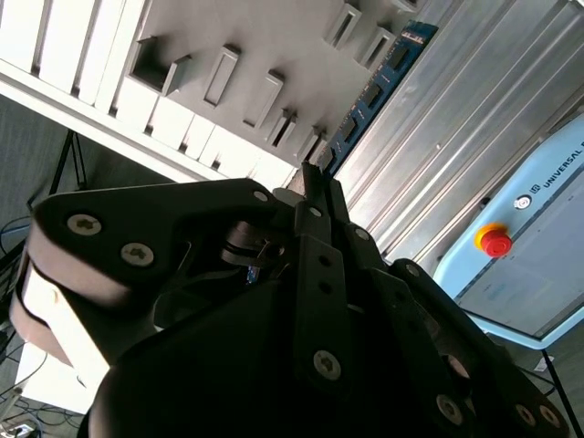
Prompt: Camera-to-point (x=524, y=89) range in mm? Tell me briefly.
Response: Somewhere near 355 millimetres.

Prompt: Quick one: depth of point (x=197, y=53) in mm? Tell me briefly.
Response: 339 millimetres.

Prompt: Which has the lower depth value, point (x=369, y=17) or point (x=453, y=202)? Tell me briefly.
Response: Point (x=369, y=17) sits closer.

